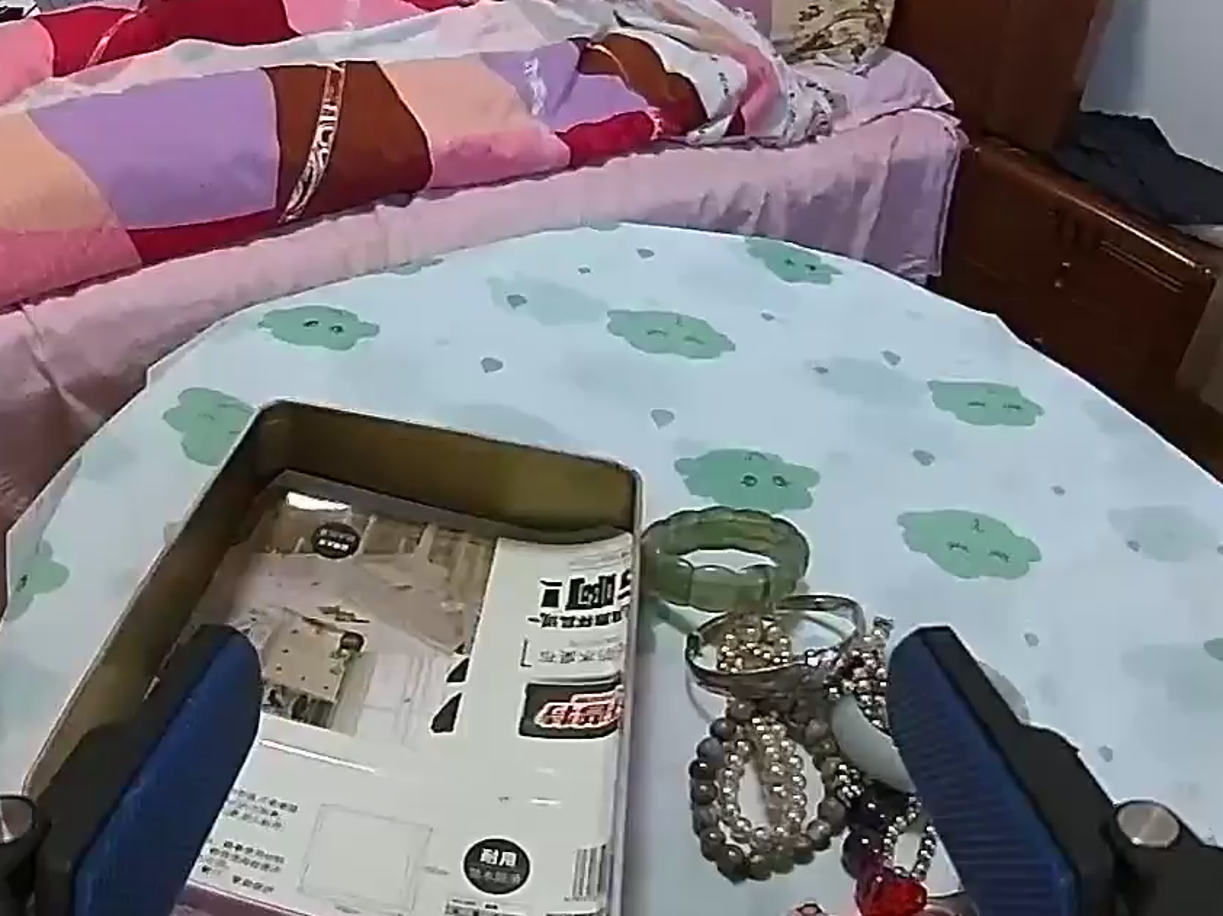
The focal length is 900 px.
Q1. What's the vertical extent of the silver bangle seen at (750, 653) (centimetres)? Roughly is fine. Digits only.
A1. 2

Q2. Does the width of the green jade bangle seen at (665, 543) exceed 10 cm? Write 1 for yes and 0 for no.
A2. 0

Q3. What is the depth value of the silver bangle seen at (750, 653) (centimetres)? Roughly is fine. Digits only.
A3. 30

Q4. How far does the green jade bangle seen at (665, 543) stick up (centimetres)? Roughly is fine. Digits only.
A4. 2

